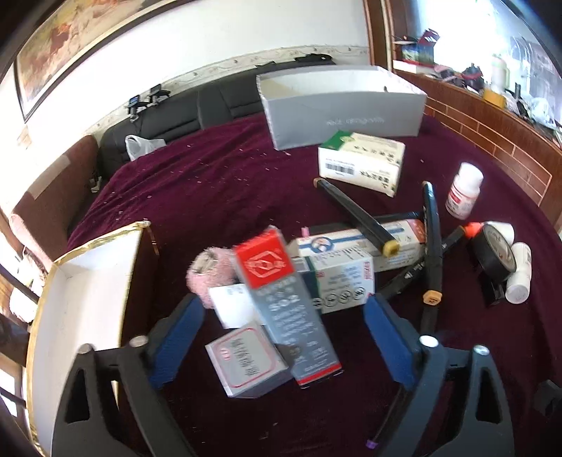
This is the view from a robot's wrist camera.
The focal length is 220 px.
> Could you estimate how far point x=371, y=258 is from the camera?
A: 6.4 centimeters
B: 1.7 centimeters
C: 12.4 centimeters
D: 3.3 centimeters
C
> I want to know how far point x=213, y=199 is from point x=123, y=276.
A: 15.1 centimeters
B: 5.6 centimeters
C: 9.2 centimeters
A
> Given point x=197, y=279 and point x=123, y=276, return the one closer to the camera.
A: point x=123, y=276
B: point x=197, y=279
B
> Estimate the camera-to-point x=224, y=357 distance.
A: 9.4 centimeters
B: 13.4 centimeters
A
